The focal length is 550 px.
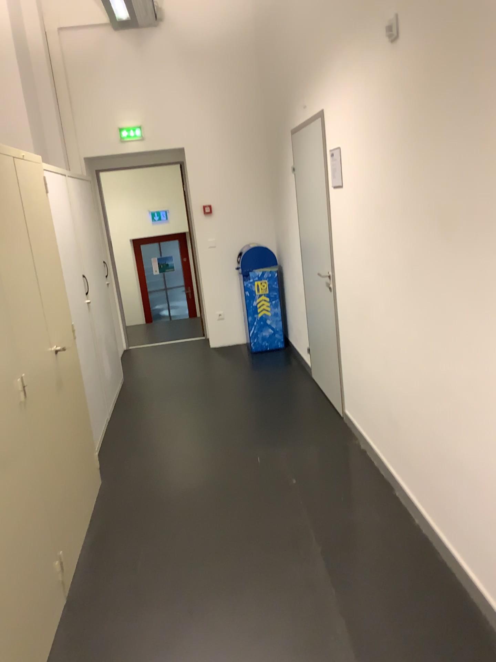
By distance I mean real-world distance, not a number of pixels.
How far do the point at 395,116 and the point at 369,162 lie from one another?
0.39 metres

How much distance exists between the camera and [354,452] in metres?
3.37

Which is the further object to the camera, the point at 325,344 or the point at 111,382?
the point at 111,382

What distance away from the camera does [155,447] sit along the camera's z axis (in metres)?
3.69

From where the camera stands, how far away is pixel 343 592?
2.21 m

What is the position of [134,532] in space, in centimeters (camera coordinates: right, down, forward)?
(-57, 105, 276)

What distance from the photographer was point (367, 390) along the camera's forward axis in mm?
3141

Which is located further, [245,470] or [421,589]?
[245,470]

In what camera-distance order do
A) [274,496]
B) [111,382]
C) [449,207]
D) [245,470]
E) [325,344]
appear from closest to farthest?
1. [449,207]
2. [274,496]
3. [245,470]
4. [325,344]
5. [111,382]

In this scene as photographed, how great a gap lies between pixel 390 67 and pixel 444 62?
0.48 meters

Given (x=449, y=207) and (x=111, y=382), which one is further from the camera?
(x=111, y=382)

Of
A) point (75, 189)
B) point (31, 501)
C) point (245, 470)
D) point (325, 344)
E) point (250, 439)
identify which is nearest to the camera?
point (31, 501)

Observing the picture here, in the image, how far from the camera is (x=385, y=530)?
2576 millimetres

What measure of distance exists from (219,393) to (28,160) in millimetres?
2662

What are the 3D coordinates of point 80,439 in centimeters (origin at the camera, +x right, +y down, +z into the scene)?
(-91, 63, 298)

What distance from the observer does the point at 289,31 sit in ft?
12.8

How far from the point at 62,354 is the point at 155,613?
129 cm

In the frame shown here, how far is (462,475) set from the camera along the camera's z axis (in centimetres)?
205

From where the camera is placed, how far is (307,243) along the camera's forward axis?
14.2 ft

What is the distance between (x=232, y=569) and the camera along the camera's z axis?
241cm

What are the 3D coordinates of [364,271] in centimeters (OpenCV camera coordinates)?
(62, -28, 290)

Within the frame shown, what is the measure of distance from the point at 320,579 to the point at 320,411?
1.85 m

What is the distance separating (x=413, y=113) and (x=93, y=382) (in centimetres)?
281
